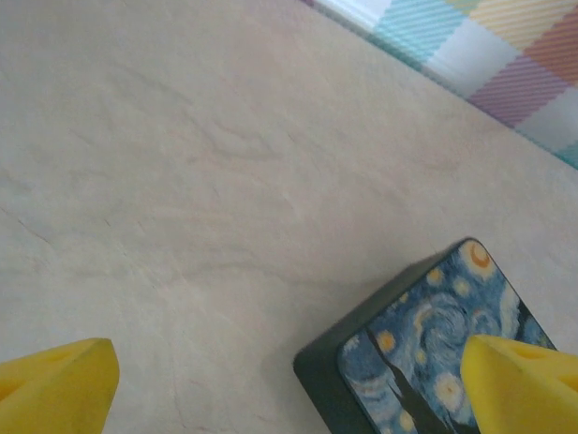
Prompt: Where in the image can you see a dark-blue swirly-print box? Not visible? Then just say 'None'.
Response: 422,357

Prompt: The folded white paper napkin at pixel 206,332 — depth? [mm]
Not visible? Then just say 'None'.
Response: None

